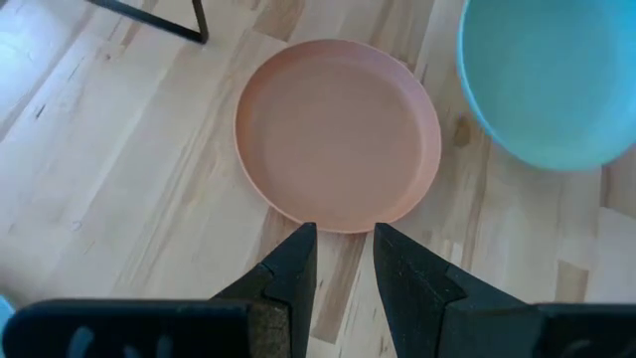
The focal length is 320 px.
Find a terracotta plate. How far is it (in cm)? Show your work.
Location: (339, 142)
Endpoints: (236, 136), (439, 136)
Apparent size = 439 − 236 = 203 px
True size ≈ 18.8 cm
Distance from the camera = focal length × true size / apparent size = 320 × 18.8 / 203 = 29.6 cm
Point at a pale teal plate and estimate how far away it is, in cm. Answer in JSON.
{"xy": [547, 50], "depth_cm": 28.6}
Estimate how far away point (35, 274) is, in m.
0.239
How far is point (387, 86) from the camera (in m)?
0.330
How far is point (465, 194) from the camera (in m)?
0.309
